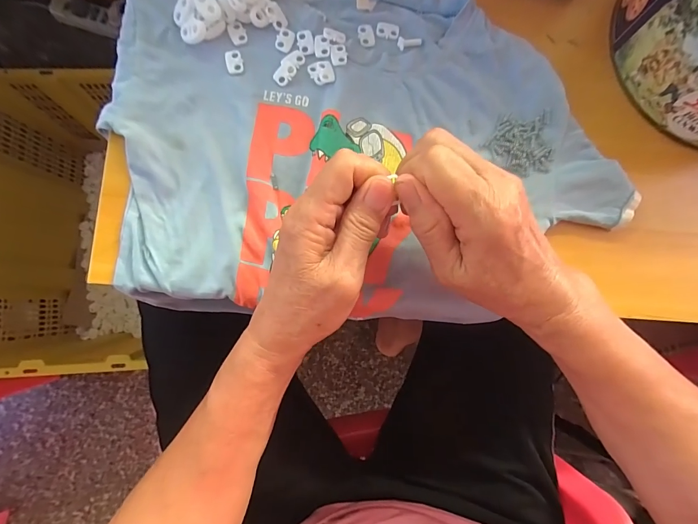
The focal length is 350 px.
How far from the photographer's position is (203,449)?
0.216 m

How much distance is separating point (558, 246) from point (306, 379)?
24.28 inches

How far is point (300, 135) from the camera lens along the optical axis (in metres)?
0.275

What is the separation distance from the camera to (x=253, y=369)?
8.44 inches

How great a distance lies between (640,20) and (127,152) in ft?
1.320

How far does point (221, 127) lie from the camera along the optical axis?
26.7 centimetres

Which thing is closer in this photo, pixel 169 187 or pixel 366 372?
pixel 169 187

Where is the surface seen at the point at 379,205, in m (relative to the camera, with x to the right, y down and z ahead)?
(0.017, -0.032, 0.198)

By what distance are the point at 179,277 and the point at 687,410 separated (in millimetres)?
339

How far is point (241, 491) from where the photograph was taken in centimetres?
24.2

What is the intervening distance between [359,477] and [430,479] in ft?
0.244

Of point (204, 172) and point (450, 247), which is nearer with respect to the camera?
point (450, 247)

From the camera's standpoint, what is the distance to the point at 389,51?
11.22 inches

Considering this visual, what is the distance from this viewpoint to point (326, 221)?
0.196 meters

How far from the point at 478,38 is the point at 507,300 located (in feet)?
0.721

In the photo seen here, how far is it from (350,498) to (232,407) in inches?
8.85

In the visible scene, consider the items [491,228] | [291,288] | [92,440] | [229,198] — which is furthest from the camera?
[92,440]

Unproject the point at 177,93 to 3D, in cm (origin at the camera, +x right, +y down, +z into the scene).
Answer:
(-13.1, -12.8, 26.7)

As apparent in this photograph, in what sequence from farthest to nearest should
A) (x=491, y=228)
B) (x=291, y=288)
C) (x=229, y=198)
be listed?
1. (x=229, y=198)
2. (x=291, y=288)
3. (x=491, y=228)

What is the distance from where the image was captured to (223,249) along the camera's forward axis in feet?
0.838

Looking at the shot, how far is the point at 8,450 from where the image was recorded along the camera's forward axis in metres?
0.705

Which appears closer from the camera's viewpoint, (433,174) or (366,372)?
(433,174)

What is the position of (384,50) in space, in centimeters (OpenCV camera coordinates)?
(2.9, -17.2, 28.5)
